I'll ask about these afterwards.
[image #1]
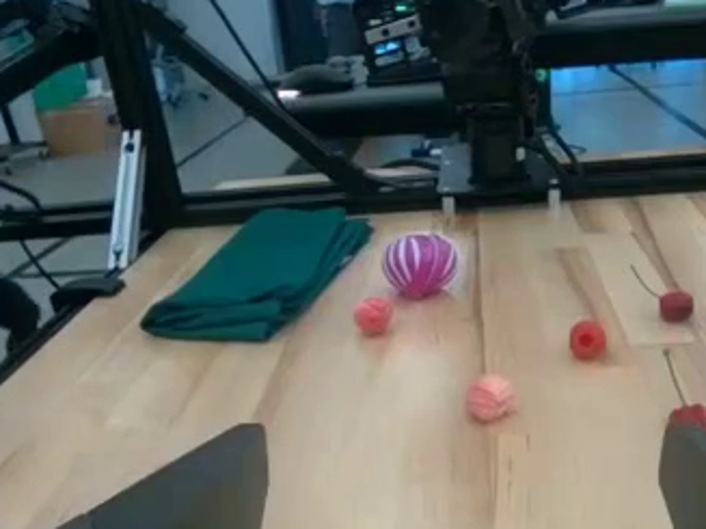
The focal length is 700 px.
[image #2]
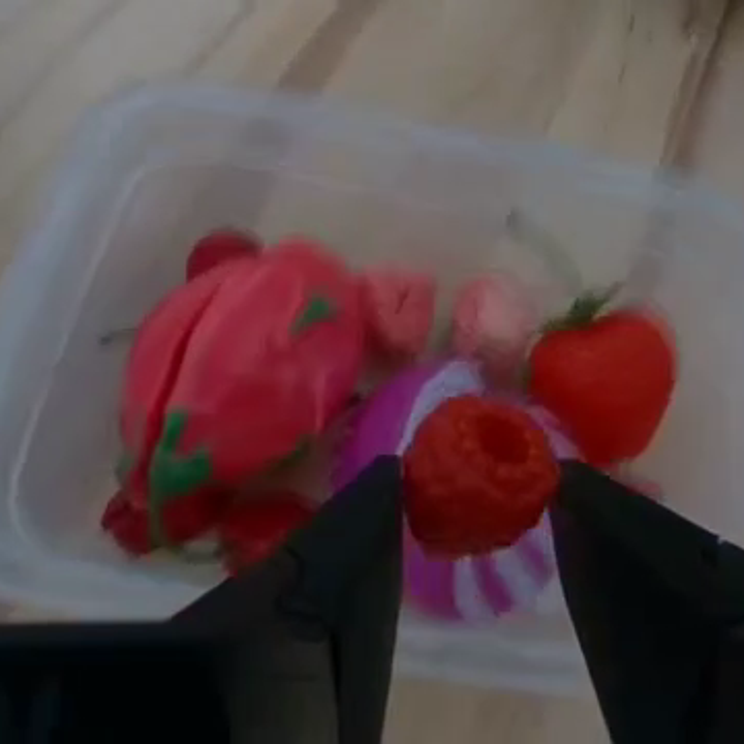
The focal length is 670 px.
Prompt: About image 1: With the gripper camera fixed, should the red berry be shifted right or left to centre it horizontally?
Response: Left

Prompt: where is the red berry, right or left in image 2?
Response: Left

